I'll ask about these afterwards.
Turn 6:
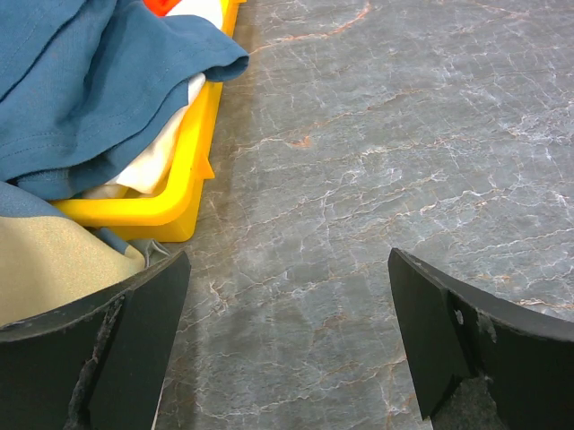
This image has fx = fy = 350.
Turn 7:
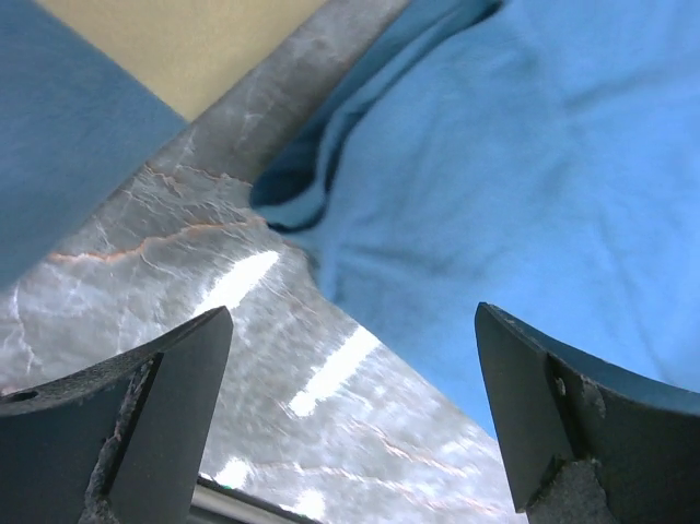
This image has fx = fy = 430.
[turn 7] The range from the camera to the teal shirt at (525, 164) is 21.0cm.
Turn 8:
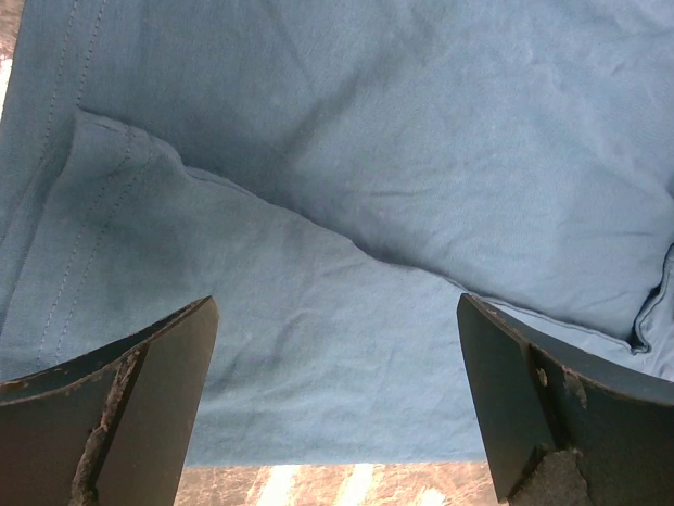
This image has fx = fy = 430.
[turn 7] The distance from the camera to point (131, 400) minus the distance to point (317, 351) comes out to -12.5cm.
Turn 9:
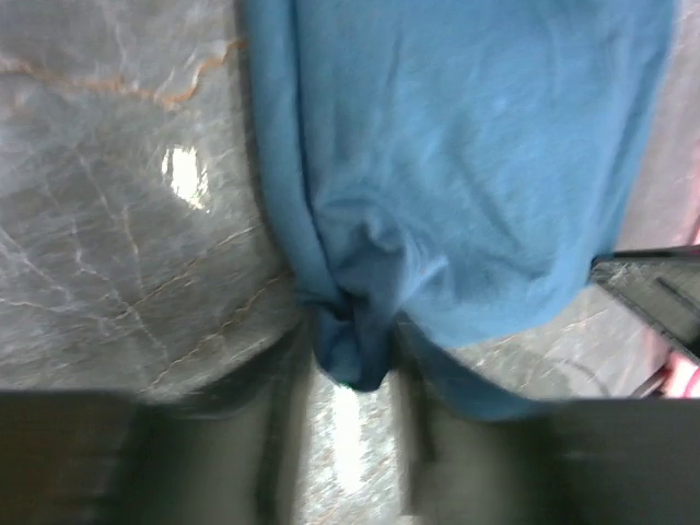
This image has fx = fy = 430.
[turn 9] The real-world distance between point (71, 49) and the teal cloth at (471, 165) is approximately 14.1cm.
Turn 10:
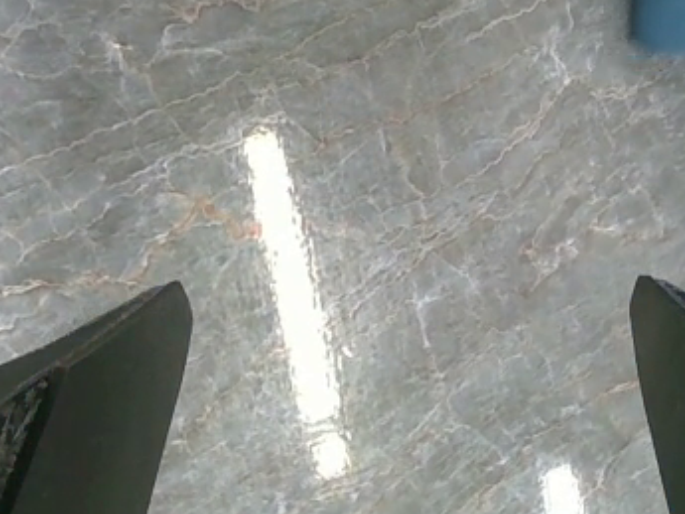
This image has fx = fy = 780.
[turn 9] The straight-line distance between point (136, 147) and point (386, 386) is 13.6cm.
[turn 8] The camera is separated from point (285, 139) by 16.7cm.
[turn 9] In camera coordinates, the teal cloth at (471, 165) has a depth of 18.0cm.
